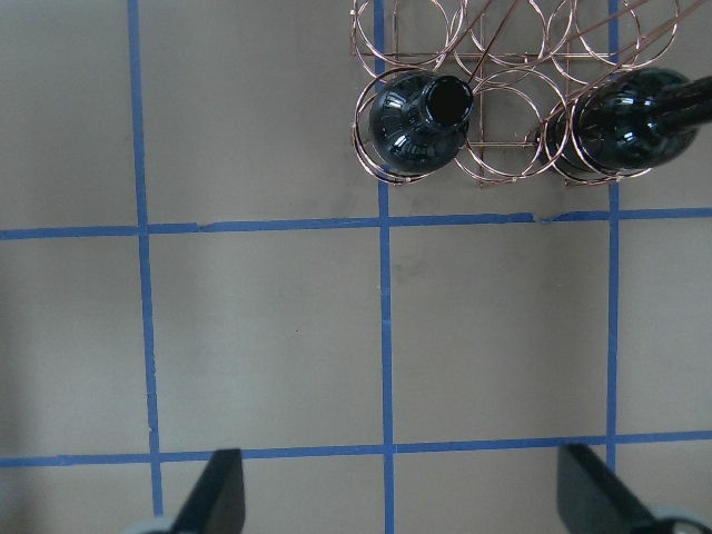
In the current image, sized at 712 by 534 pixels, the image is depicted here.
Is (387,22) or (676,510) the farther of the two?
(676,510)

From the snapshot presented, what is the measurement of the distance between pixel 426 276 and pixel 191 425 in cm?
28.9

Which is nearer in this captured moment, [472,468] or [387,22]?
[387,22]

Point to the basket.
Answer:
(501, 67)

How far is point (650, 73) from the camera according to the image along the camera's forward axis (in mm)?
360

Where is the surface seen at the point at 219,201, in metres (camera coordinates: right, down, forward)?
(-0.140, -0.066, 0.523)

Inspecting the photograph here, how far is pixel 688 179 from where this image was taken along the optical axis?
0.532 m

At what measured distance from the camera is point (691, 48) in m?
0.522

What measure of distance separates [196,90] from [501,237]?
13.40 inches

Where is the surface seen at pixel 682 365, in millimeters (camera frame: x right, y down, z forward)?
(343, 104, 546)

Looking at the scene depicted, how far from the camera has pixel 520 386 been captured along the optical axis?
21.40 inches

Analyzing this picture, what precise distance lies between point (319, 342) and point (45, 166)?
1.074 ft

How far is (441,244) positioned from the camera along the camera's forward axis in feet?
1.741

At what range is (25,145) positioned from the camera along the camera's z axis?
0.514 meters

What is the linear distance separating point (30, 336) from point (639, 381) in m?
0.635

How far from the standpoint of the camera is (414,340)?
0.538 m

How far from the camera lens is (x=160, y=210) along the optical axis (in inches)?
20.57
